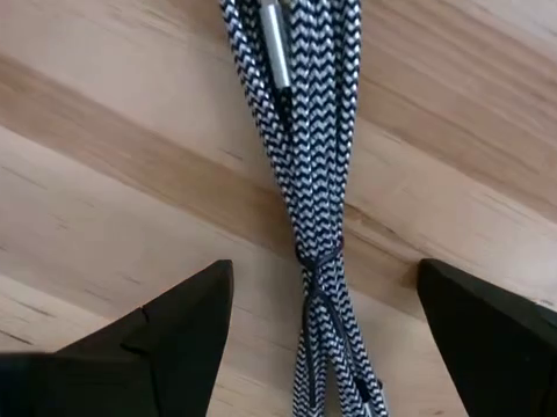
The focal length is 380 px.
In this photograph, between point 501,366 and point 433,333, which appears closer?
point 501,366

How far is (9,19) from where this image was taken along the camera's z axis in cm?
9.1

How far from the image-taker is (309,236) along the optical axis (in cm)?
9.3

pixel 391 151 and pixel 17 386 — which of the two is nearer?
pixel 17 386

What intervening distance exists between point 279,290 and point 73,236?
0.060 meters

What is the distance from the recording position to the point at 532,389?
0.061 meters

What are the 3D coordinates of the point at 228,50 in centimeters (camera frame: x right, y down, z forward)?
(-1.2, -3.8, 9.1)

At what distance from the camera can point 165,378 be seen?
0.063 meters

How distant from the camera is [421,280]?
10.3 centimetres

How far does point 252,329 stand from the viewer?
0.115 meters

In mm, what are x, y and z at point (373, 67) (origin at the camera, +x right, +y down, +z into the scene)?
(23, -34, 91)

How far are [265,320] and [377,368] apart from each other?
40 millimetres

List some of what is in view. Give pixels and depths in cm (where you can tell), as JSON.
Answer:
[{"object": "grey cable", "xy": [311, 174]}, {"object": "silver plug", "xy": [276, 46], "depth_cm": 8.2}]

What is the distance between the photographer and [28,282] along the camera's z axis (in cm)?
11.3

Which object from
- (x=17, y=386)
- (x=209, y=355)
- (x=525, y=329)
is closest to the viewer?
(x=17, y=386)

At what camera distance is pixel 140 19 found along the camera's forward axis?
3.52 inches

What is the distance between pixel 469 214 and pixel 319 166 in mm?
47

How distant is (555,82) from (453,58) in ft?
0.088
